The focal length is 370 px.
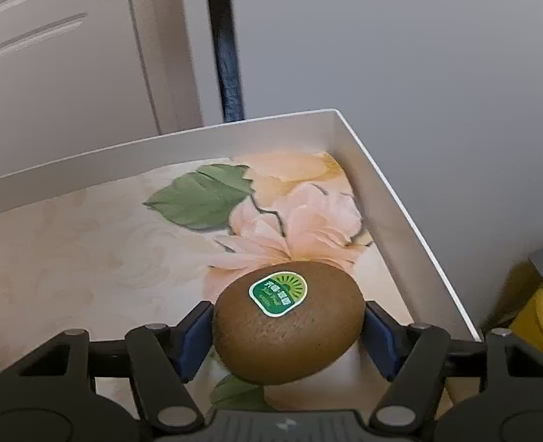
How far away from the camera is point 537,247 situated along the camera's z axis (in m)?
0.60

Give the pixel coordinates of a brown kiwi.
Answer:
[288,322]

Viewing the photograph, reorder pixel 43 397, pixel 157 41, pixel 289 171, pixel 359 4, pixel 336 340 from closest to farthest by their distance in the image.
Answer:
pixel 43 397, pixel 336 340, pixel 289 171, pixel 359 4, pixel 157 41

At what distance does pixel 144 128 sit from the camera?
1.12m

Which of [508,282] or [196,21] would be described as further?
[508,282]

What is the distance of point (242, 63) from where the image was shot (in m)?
0.28

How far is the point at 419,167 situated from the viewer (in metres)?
0.39

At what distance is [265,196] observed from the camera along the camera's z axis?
0.23 m

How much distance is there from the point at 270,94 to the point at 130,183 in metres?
0.14

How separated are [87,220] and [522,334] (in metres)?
0.71

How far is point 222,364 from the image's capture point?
0.511ft

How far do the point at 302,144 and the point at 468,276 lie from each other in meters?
0.51

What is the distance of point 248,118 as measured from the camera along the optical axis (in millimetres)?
313

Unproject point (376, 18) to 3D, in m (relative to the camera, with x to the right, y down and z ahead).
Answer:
(0.087, -0.169, 0.269)

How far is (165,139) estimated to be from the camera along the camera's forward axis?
0.753 ft

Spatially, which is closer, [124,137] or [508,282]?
[508,282]

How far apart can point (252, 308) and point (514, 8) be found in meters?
0.38

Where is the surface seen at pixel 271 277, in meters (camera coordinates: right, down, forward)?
(0.000, 0.020, 0.129)
